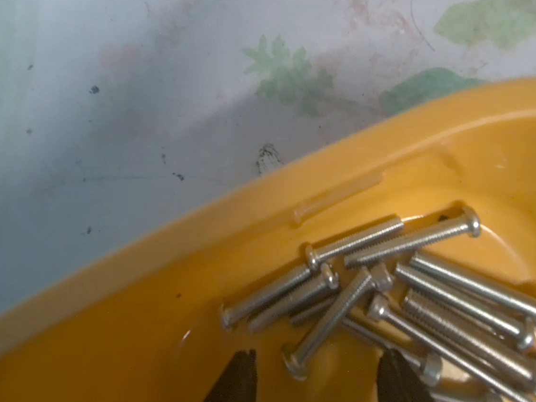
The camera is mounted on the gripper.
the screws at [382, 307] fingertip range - 1 inch
